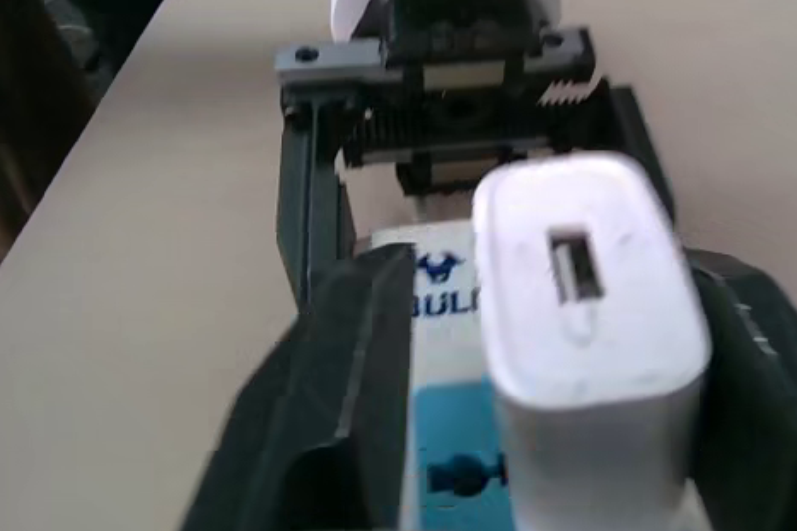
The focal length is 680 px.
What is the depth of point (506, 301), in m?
0.078
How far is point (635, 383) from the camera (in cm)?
6.8
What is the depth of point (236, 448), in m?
0.060
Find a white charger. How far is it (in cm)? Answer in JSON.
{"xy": [593, 323], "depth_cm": 7.2}
